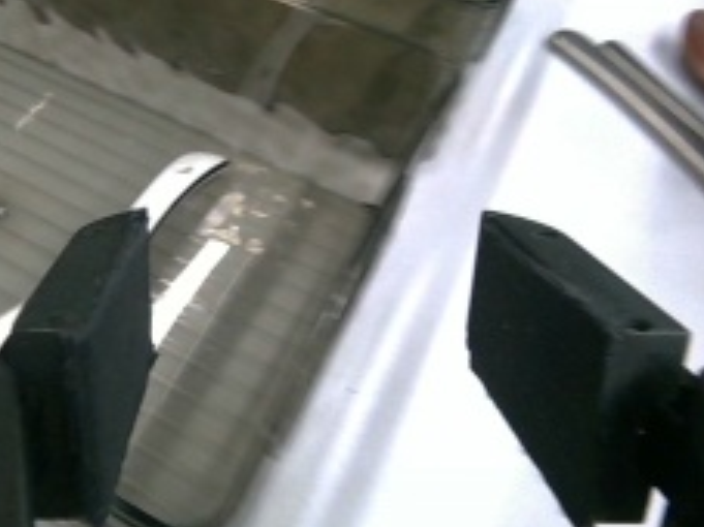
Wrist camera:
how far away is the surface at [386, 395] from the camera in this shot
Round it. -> The camera is 22 cm from the surface at [386, 395].
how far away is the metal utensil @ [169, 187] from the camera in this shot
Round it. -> The camera is 24 cm from the metal utensil @ [169, 187].
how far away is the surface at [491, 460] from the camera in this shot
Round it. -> The camera is 22 cm from the surface at [491, 460].
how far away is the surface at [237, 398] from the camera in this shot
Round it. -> The camera is 21 cm from the surface at [237, 398].
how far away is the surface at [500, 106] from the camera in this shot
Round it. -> The camera is 31 cm from the surface at [500, 106].
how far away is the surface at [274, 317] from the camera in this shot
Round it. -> The camera is 23 cm from the surface at [274, 317].
